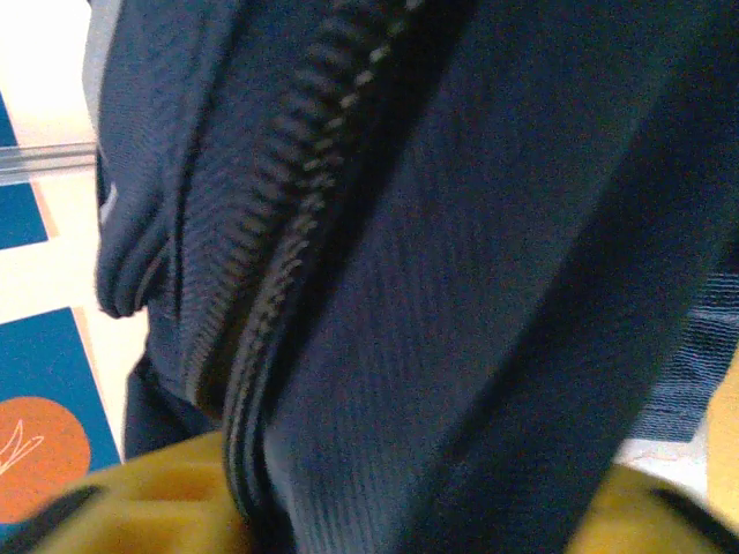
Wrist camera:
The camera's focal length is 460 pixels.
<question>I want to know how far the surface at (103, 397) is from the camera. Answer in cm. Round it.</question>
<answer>68 cm.</answer>
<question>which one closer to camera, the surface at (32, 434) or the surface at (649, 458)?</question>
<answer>The surface at (649, 458).</answer>
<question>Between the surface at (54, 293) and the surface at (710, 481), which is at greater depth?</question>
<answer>The surface at (54, 293).</answer>
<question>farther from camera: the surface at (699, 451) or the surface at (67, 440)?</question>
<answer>The surface at (67, 440).</answer>
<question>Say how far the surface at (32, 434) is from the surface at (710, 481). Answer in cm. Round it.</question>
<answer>77 cm.</answer>
